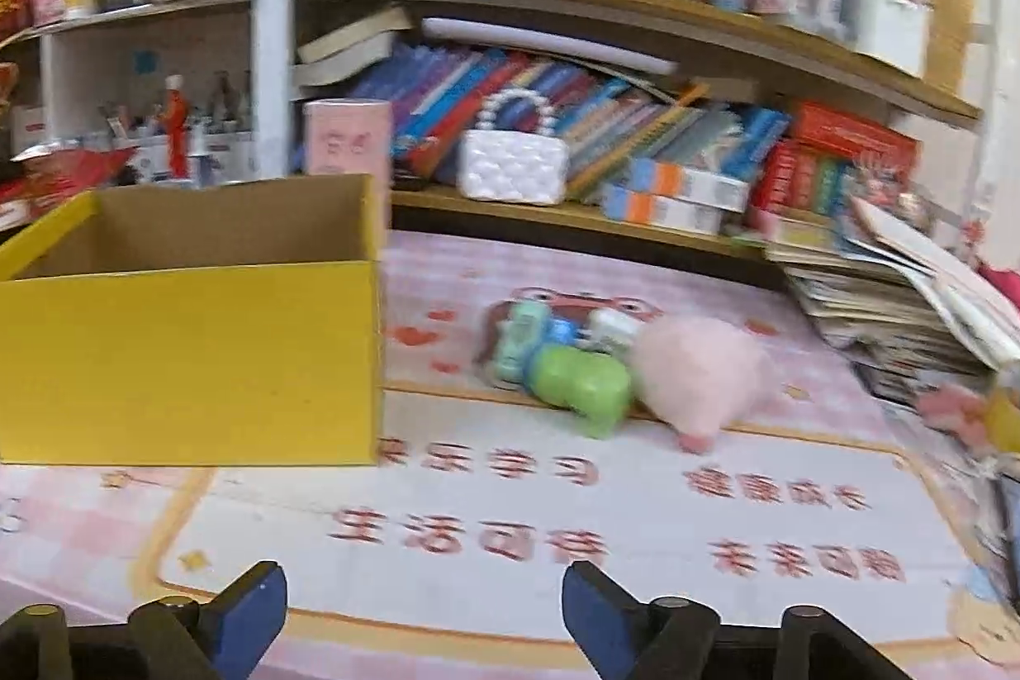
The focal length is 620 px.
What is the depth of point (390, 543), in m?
0.293
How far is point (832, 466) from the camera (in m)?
0.363
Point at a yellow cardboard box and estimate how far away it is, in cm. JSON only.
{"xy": [151, 325], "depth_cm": 27.5}
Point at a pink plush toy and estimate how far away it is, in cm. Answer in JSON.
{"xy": [701, 373], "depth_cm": 34.4}
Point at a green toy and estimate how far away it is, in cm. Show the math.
Pixel: (568, 378)
Endpoints: (538, 349), (625, 414)
Apparent size = √((625 − 538)² + (414 − 349)²) = 109 px
True size ≈ 7.0 cm
Distance from the camera = focal length × true size ÷ apparent size = 620 × 7.0 ÷ 109 = 39.8 cm
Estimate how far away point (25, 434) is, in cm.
30.4
